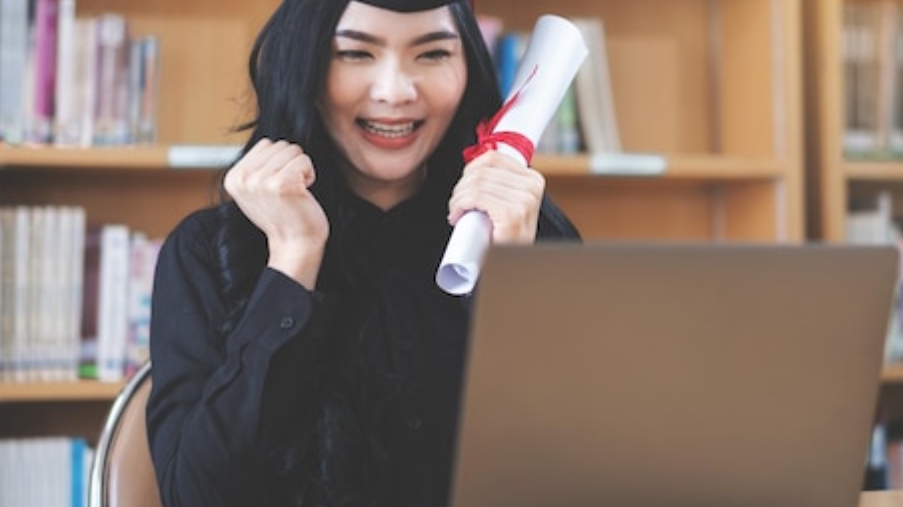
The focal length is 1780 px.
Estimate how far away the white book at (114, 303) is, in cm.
327.8
